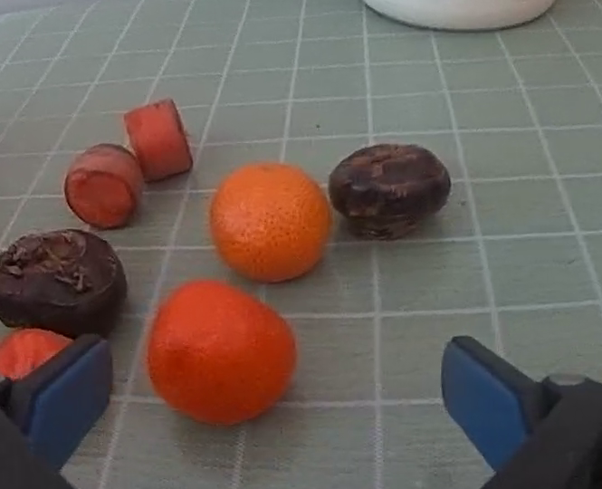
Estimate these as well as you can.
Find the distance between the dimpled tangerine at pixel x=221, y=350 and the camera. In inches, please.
6.5 in
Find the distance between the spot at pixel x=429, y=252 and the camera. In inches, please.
9.0 in
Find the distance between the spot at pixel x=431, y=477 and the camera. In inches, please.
6.6 in
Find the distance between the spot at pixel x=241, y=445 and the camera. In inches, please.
7.1 in
